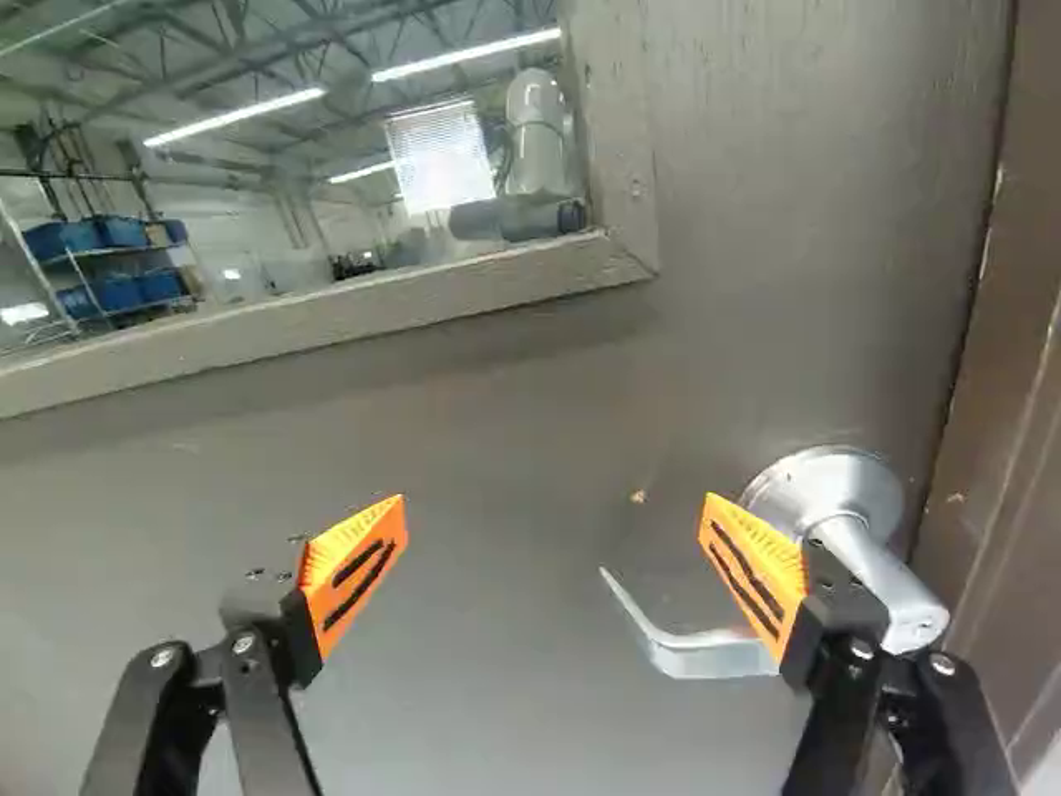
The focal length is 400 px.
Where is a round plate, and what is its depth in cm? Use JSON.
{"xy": [816, 485], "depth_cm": 20.3}
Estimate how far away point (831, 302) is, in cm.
17.5
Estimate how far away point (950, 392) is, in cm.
19.0
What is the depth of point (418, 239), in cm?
17.2
